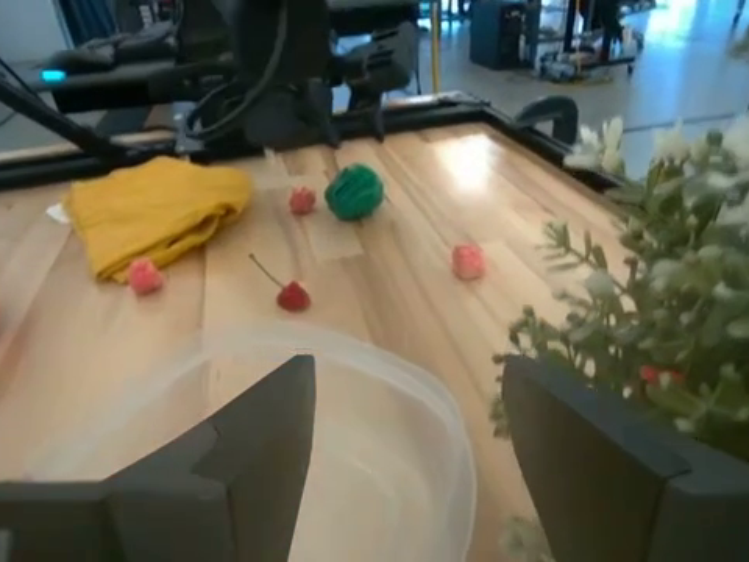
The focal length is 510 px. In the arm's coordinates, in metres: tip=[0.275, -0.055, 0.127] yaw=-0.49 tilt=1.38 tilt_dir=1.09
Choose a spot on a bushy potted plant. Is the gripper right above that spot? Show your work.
Bushy potted plant: pixel (718, 337)
Going straight down, the gripper lands: below the image
Error right in the image: about 0.061 m
Error up in the image: about -0.002 m
Image right, in the arm's axes = (cos(yaw), sin(yaw)) = (cos(-0.49), sin(-0.49)) = (0.882, -0.471)
Image up, in the arm's axes = (-sin(yaw), cos(yaw)) = (0.471, 0.882)
Move = error right * image right + error up * image up = 0.061 * (0.882, -0.471) + (-0.002) * (0.471, 0.882) = (0.053, -0.030) m
Target = tip + move = (0.275, -0.055) + (0.053, -0.030) = (0.328, -0.085) m
Distance to move = sqrt(0.053^2 + (-0.030)^2) = 0.061 m
Lined up (within 0.02 m)? 0.061 >= 0.02, so no
